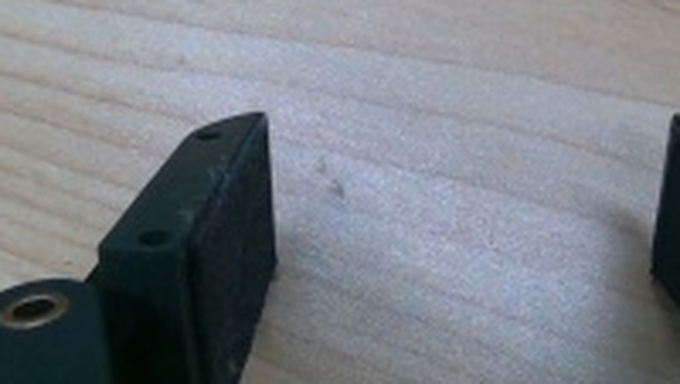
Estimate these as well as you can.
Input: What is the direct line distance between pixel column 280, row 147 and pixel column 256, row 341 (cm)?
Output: 3.1
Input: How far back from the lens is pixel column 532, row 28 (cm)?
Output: 12.7
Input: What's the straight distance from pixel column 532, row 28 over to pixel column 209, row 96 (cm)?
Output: 5.7
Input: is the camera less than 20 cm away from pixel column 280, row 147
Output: yes
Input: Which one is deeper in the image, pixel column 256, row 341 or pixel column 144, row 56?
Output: pixel column 144, row 56
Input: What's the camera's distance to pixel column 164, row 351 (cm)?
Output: 7.0
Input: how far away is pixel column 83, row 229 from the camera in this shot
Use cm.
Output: 11.6
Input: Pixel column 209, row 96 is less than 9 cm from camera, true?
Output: no
